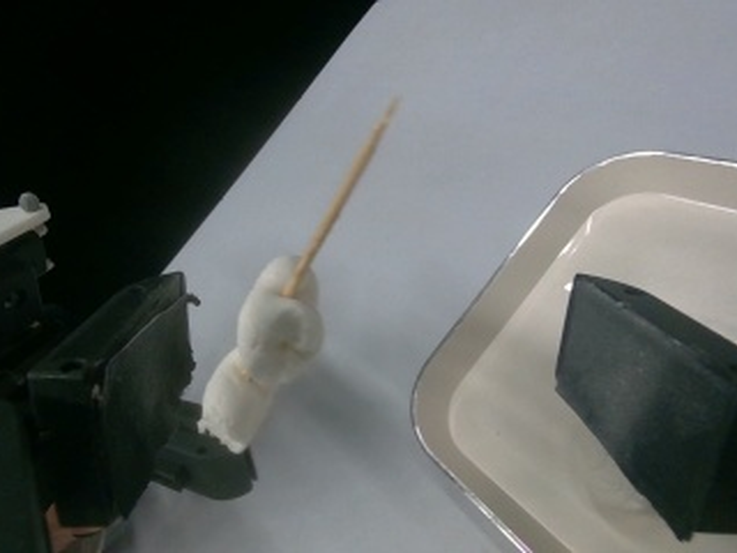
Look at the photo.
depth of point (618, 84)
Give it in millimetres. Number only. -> 264
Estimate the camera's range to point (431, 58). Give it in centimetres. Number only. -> 38.1
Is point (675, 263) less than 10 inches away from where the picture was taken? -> Yes
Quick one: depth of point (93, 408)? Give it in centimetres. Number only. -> 6.2
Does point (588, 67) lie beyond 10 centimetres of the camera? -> Yes
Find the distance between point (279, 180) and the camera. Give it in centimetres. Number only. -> 42.3
